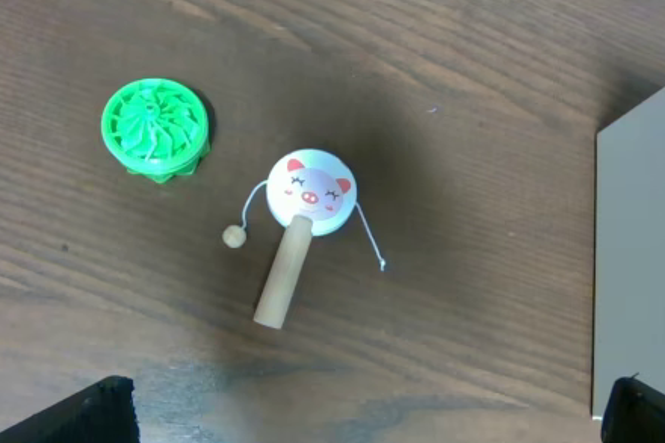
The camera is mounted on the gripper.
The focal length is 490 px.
- The green round toy is the target. How far do I shift sideways and vertically to align?
- left 104 mm and up 15 mm
- If we only count the gripper's forward direction, how far is the pig-faced rattle drum from the fingertips?
- 185 mm
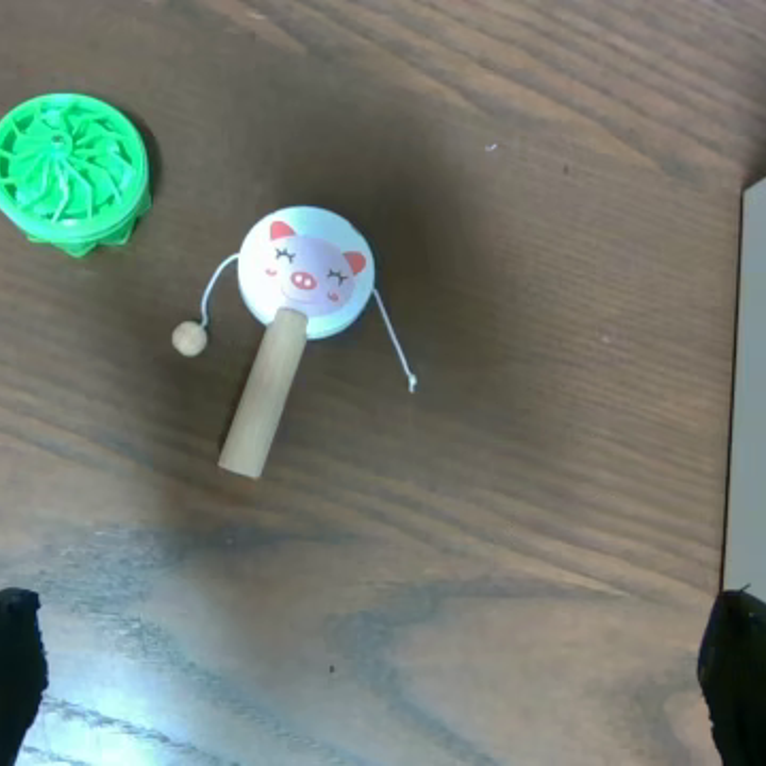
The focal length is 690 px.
- The green round toy is the target. How far do I shift sideways and vertically to align?
- left 97 mm and up 39 mm
- If we only count the gripper's forward direction, how far is the pig-faced rattle drum from the fingertips?
- 173 mm
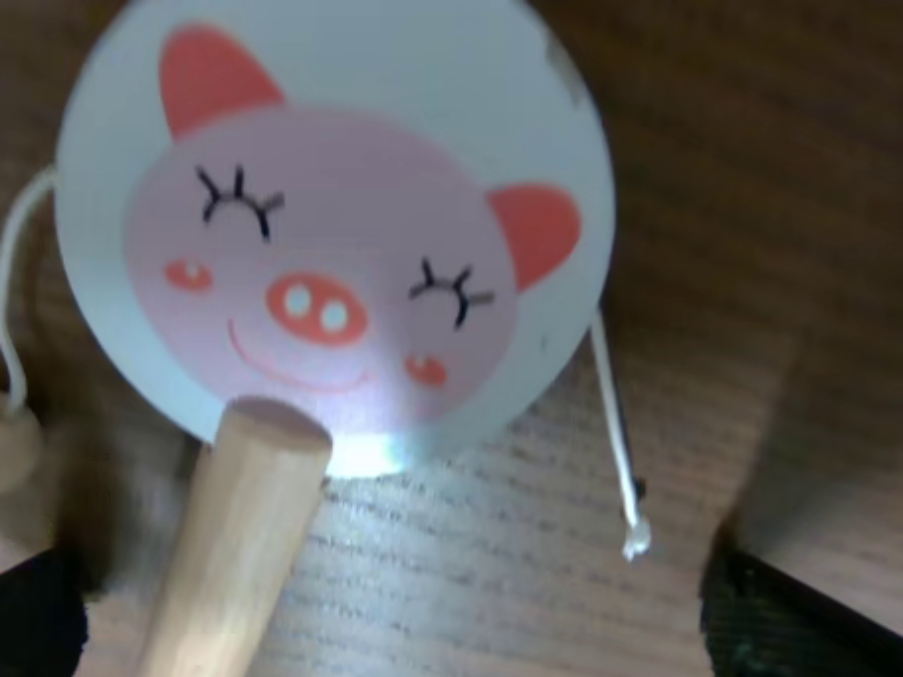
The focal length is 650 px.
- The pig-faced rattle drum is the target. How far do I shift sideways and vertically to align?
- left 4 mm and up 61 mm
